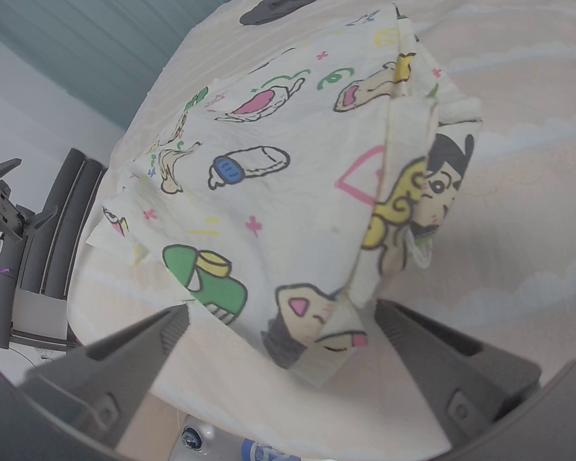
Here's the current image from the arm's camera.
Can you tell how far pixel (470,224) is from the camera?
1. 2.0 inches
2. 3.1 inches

2

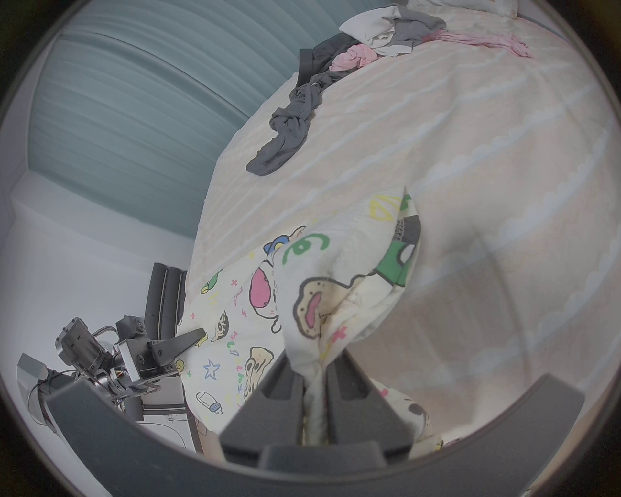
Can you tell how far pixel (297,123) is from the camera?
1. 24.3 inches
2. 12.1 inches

2

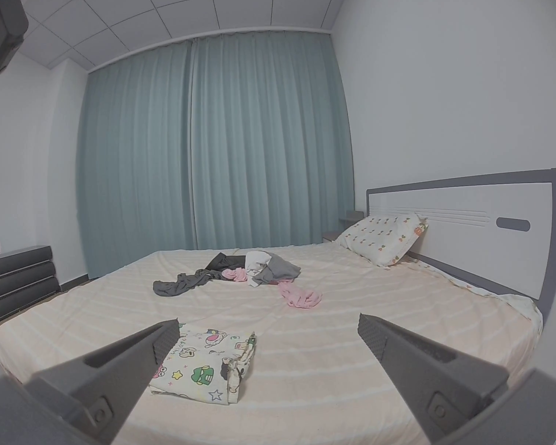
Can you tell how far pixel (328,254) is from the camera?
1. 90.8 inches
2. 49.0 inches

2

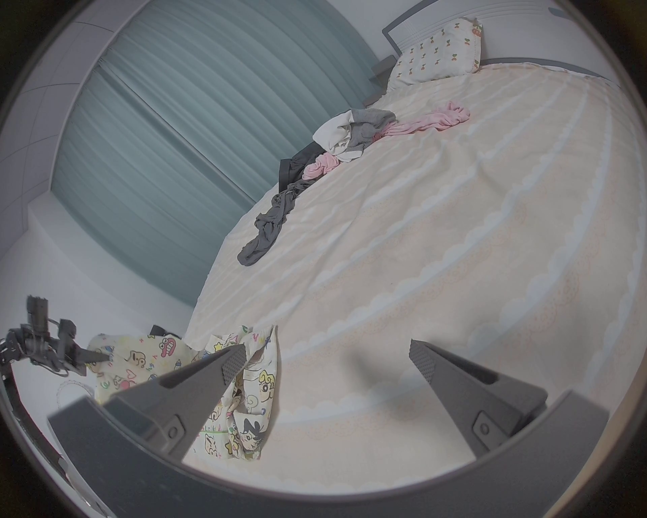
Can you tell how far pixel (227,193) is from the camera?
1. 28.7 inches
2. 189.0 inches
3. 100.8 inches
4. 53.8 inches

4

